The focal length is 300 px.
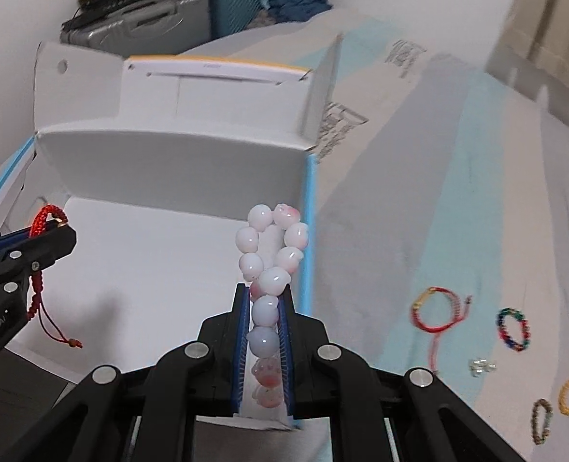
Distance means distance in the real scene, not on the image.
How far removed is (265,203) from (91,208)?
244 mm

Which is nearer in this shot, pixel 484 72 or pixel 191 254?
pixel 191 254

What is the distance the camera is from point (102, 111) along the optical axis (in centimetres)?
40.2

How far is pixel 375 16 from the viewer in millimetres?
928

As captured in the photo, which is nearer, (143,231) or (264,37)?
(143,231)

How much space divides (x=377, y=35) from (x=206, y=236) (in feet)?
3.078

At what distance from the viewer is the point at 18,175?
0.236 metres

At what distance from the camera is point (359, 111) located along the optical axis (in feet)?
1.854

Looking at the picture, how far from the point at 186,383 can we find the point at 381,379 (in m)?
0.052

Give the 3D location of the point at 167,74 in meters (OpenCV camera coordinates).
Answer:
(-0.201, -0.274, 0.439)

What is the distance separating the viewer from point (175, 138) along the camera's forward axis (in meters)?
0.270

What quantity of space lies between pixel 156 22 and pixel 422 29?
0.954 meters

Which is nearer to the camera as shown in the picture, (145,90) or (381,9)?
(145,90)

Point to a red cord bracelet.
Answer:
[434, 312]

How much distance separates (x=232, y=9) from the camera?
0.800 meters

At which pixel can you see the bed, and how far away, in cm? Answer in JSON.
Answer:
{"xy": [476, 206], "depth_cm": 43.5}

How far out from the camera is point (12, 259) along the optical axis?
0.097m

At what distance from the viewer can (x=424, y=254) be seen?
36.2 centimetres

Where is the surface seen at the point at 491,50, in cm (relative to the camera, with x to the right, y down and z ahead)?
(79.8, -66.2, 75.7)

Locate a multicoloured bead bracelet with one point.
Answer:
(514, 329)
